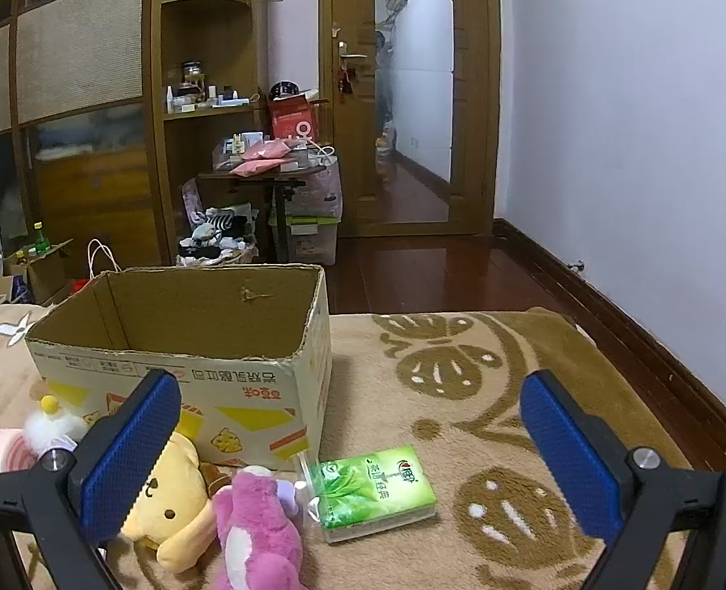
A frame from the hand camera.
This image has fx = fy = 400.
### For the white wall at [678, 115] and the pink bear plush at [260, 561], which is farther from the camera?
white wall

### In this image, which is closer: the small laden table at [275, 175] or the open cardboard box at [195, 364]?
open cardboard box

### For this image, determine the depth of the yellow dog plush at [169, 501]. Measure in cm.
20.9

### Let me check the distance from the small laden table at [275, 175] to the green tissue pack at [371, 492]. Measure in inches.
43.8

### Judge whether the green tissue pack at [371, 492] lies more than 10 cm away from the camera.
Yes

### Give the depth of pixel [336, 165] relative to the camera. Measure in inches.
61.8

